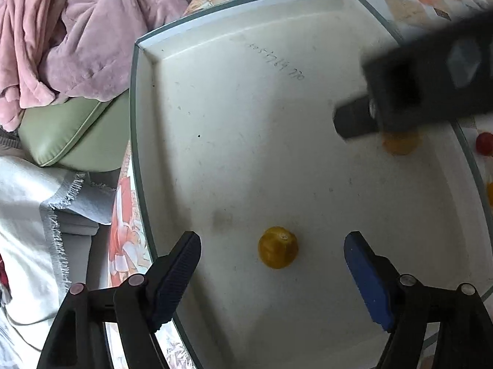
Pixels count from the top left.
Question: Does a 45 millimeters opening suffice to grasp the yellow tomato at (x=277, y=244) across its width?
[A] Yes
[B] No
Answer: A

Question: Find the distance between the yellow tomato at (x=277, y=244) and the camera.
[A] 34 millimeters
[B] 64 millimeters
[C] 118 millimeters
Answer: C

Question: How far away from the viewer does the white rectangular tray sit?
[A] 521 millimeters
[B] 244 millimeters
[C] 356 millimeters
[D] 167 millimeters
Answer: D

